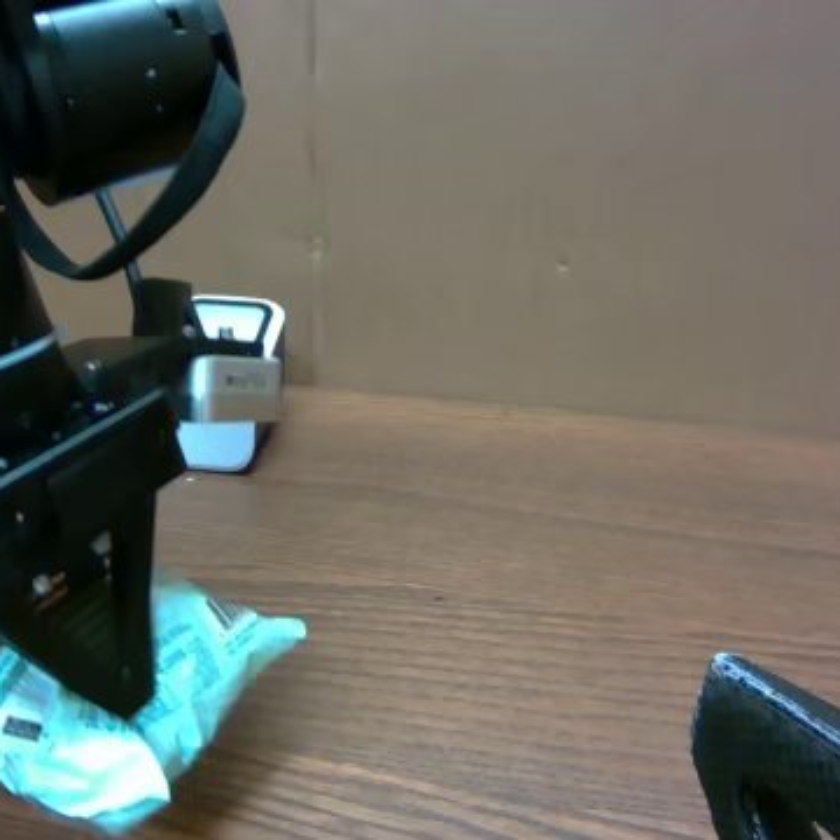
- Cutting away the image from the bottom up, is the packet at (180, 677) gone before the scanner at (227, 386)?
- Yes.
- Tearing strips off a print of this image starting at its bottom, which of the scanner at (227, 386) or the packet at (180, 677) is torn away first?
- The packet.
